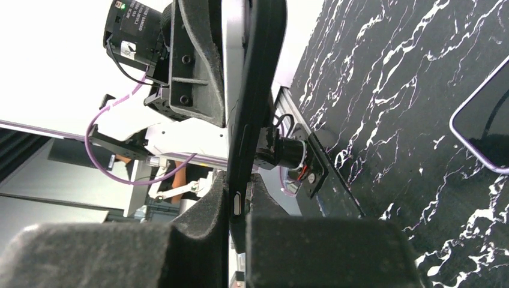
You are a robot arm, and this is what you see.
direction to move the white sticker at (128, 47) to reach the phone at (479, 119), left or right: right
Toward the white sticker at (128, 47), the phone at (479, 119) must move in the image in this vertical direction: up.
